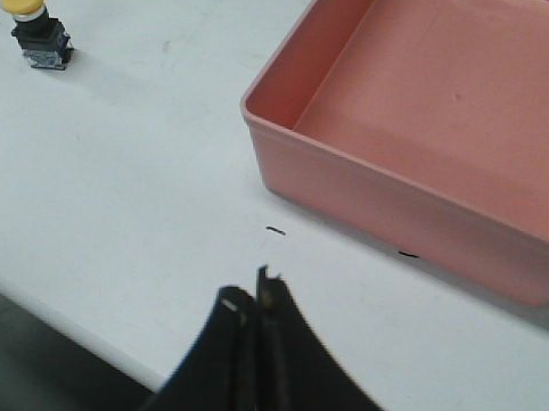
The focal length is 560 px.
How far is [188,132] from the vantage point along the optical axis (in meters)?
0.471

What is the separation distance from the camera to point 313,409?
7.2 centimetres

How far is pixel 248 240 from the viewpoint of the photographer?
0.423 meters

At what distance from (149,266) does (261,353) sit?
33.2cm

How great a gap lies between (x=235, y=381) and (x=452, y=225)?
29.0 cm

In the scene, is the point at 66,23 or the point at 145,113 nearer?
the point at 145,113

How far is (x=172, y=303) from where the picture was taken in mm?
401

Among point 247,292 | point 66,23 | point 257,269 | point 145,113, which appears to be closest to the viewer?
point 247,292

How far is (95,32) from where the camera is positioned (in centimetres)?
52.8

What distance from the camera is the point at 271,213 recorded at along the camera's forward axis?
1.423ft

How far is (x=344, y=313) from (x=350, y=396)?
32.7 centimetres

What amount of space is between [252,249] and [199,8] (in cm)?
26.4

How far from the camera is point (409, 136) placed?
462 millimetres

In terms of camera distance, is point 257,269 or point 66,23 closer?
point 257,269

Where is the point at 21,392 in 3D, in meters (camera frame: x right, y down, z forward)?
(-0.486, 0.357, 1.081)

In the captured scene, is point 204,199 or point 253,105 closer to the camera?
point 253,105

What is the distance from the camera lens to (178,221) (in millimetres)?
432

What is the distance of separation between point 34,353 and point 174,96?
0.833 metres

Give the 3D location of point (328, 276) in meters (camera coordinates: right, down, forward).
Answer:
(0.039, 0.050, 0.409)

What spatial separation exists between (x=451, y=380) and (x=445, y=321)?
0.125ft

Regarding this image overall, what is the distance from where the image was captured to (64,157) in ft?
1.509

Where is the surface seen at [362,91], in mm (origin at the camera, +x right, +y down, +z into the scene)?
(76, -98, 485)

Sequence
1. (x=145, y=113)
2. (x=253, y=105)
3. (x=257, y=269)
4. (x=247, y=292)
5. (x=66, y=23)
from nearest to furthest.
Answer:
(x=247, y=292), (x=253, y=105), (x=257, y=269), (x=145, y=113), (x=66, y=23)
